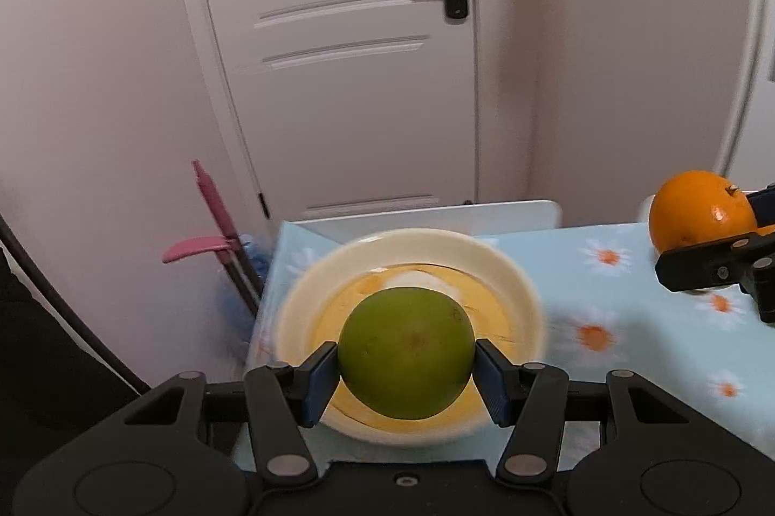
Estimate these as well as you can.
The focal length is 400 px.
Operator: If the green apple and the large orange at 698,207 traded places in a tray, with the large orange at 698,207 moving to where the green apple is, which way in the image would the large orange at 698,207 move, left or right?
Options: right | left
Robot: left
Operator: Counting objects from the left edge of the photo, would the green apple be counted before the large orange at 698,207?
Options: yes | no
Robot: yes
